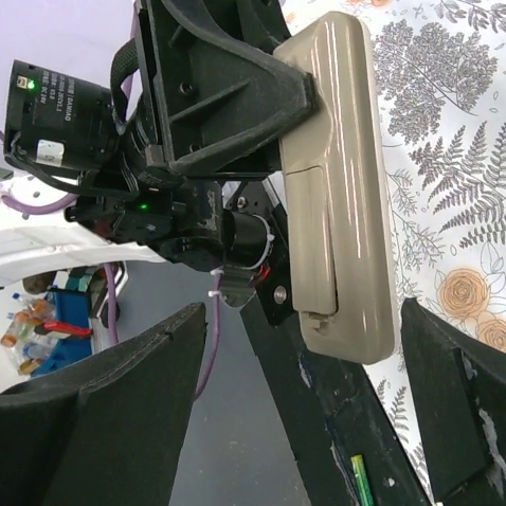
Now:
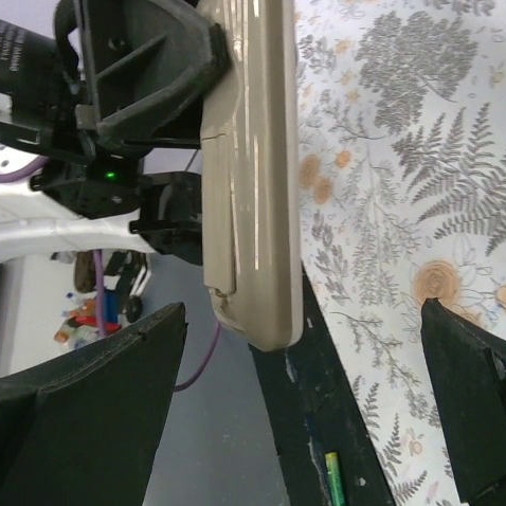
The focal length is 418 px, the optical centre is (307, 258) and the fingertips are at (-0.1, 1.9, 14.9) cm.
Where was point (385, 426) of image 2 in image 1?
[415, 427]
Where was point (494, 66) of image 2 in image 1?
out of view
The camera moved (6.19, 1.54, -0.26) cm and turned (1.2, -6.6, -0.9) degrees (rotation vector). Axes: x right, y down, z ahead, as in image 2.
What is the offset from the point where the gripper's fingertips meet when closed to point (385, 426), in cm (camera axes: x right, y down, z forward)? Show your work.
Same point in image 1: (415, 427)
Lens distortion: small
Corrected for the turn = (415, 427) rotated by (-1.2, 6.6, 0.9) degrees = (467, 446)
Shift in x = 467 - 385 = 82 px
Pixels from centre = 467 - 307 = 160 px
Depth = (focal length * move right - pixels from centre * move ahead) / shift = (418 * 6.19 - 160 * (-0.26)) / 82 = (2587.42 - (-41.6)) / 82 = 2629.02 / 82 = 32.1 cm
Right of the camera = (x - centre x) * depth / focal length = (385 - 307) * 32.1 / 418 = 6.0 cm
Down from the camera = (y - centre y) * depth / focal length = (426 - 258) * 32.1 / 418 = 12.9 cm
Offset = (right, down, depth) - fingertips = (6.0, 12.9, 32.1) - (-0.1, 1.9, 14.9) = (6.1, 11.0, 17.2) cm
Would closing now pinch that exact spot? no
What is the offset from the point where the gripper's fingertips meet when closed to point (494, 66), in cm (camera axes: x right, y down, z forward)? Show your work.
Same point in image 1: out of view, so can't triangulate
Depth ~ 30.4 cm
Right of the camera ~ 13.8 cm
Down from the camera ~ -14.2 cm
Offset = (right, down, depth) - fingertips = (13.8, -14.2, 30.4) - (-0.1, 1.9, 14.9) = (13.9, -16.1, 15.5) cm
Would closing now pinch that exact spot? no
